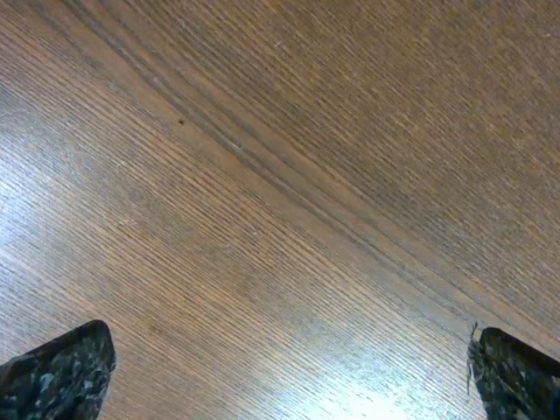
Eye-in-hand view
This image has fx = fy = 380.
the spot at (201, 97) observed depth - 17 cm
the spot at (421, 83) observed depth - 16 cm
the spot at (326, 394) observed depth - 20 cm
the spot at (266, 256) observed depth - 18 cm
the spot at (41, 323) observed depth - 20 cm
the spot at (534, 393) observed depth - 7 cm
